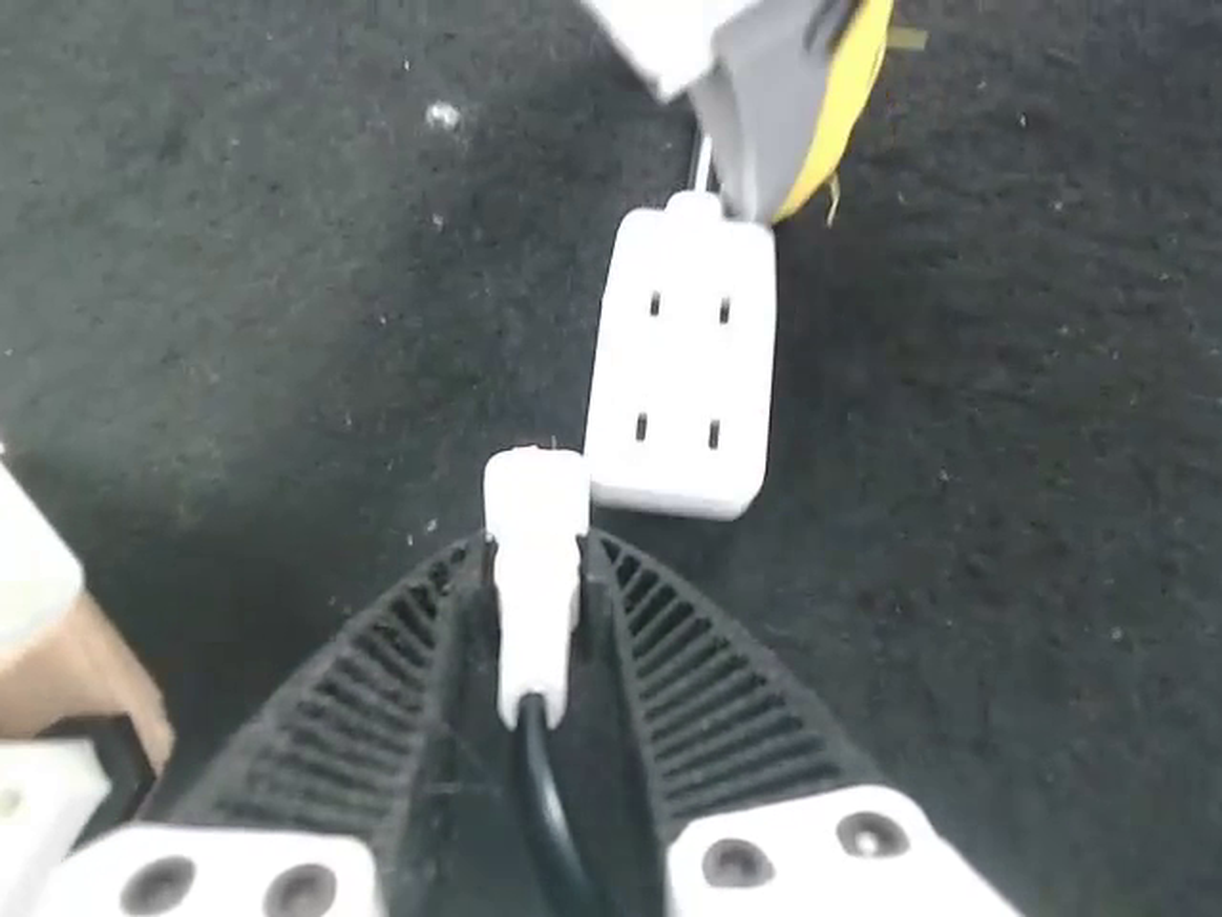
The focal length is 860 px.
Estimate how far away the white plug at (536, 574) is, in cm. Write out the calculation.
Actual span ≈ 3.4 cm
Endpoints: (536, 447), (536, 694)
Span in pixels = 694 − 447 = 247 px
Depth = focal length × actual span ÷ span in pixels = 860 × 3.4 ÷ 247 = 11.8 cm
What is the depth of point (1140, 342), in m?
0.164
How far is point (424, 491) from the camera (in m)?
0.159
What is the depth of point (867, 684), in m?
0.151
